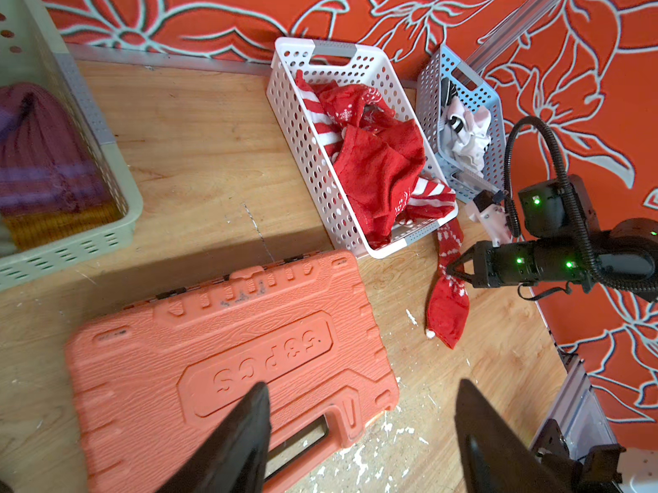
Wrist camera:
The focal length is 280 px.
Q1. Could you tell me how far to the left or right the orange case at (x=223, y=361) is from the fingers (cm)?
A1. 12.1 centimetres left

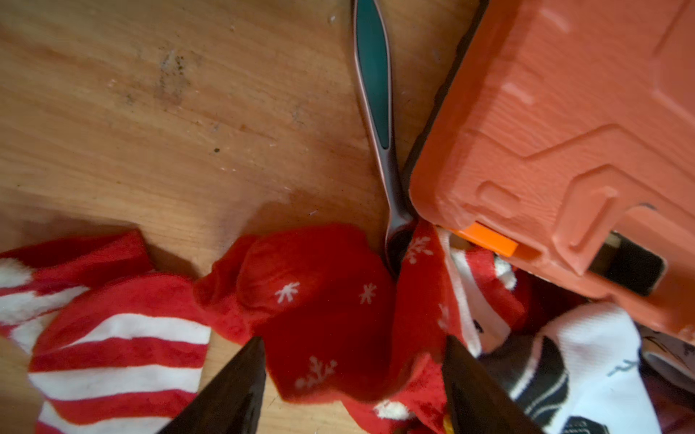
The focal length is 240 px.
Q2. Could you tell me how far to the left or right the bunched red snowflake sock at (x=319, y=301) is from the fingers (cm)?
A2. 1.5 centimetres left

